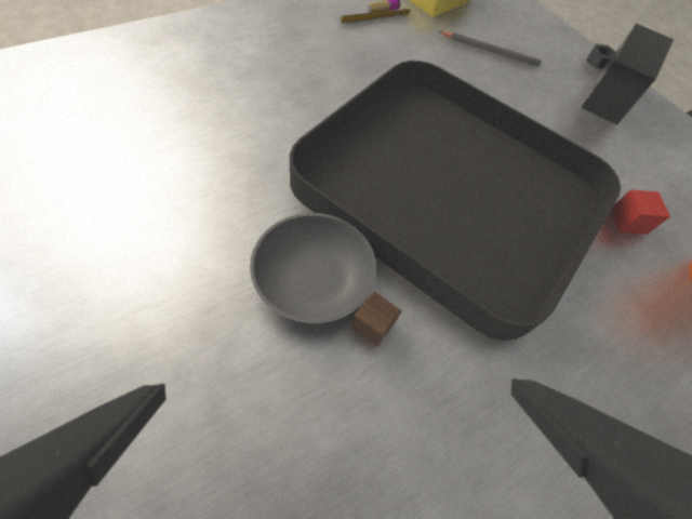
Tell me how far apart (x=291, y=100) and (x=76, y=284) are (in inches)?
11.92

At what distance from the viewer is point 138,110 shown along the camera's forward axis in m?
0.463

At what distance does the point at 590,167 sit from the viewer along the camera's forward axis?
46.3 centimetres

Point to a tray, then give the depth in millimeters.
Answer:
[458, 194], 447 millimeters

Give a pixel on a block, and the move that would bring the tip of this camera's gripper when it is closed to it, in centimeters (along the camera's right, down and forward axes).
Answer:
(375, 318), offset (2.6, 0.8, 21.1)

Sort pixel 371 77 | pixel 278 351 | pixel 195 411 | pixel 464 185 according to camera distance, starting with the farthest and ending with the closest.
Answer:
pixel 371 77
pixel 464 185
pixel 278 351
pixel 195 411

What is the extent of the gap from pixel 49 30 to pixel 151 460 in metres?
2.346

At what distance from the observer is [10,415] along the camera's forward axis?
0.300m

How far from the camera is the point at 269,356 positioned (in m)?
0.342

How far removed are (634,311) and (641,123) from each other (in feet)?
0.955

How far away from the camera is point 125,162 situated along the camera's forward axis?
425 mm

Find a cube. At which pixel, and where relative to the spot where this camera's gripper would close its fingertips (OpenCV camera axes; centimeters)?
[639, 212], offset (29.8, -8.6, 29.6)

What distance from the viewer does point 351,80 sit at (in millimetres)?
528

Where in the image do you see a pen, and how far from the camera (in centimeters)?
(492, 48), 58.4 centimeters

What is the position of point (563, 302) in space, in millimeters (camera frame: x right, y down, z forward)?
(206, 40, 397)

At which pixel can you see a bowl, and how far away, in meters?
[313,267], 0.383 meters

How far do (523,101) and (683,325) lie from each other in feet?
1.044

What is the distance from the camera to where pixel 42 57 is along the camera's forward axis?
0.489m

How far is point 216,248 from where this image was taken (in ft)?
1.269

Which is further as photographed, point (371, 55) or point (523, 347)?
point (371, 55)

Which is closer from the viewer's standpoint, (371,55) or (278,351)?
(278,351)

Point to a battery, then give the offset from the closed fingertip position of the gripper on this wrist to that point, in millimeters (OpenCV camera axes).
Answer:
[383,5], offset (55, -402, 474)

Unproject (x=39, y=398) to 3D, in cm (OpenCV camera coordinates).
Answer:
(-22.5, 10.2, 30.8)
